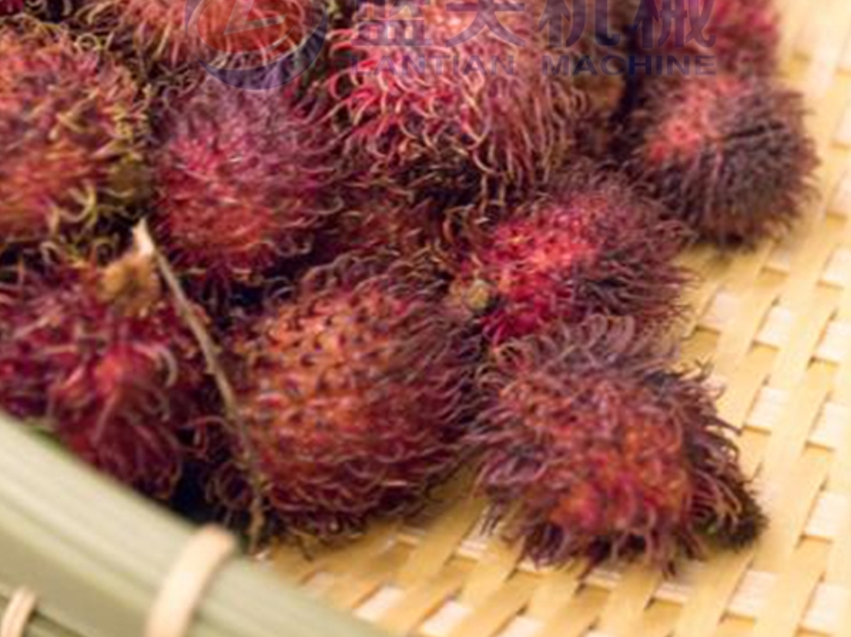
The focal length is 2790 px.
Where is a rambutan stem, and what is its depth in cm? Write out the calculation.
Position in the image: (211, 365)
Endpoints: (143, 220), (260, 536)
Span in the image = sqrt((260 - 143)**2 + (536 - 220)**2) = 337 px
True span ~ 6.1 cm
Depth = focal length * true span / span in the image = 2790 * 6.1 / 337 = 50.5 cm
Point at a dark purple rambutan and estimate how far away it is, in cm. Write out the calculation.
Position in the image: (606, 452)
Endpoints: (483, 384), (757, 532)
Span in the image = sqrt((757 - 483)**2 + (532 - 384)**2) = 311 px
True span ~ 5.9 cm
Depth = focal length * true span / span in the image = 2790 * 5.9 / 311 = 52.9 cm
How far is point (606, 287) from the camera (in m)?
0.562
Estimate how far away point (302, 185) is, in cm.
53.7
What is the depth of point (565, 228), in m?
0.565
